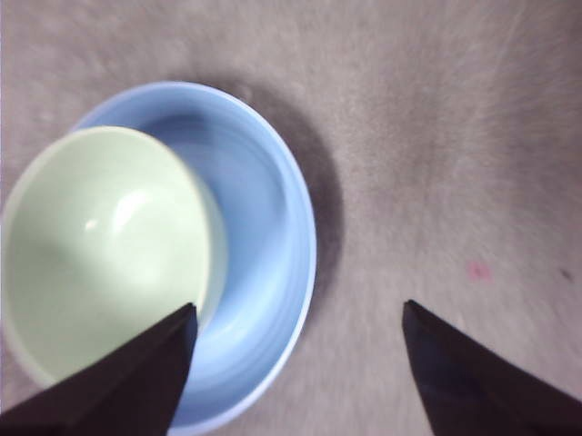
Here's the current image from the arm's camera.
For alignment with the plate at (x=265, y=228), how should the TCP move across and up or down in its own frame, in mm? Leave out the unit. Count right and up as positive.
-20, -21
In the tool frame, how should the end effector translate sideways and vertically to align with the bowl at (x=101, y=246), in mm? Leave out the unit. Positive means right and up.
-131, -45
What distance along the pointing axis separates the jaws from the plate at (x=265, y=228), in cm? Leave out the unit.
11.7
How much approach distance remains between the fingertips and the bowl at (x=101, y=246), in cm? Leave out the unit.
14.3
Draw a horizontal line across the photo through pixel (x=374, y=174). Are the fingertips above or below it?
below
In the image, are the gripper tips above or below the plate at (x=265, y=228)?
below
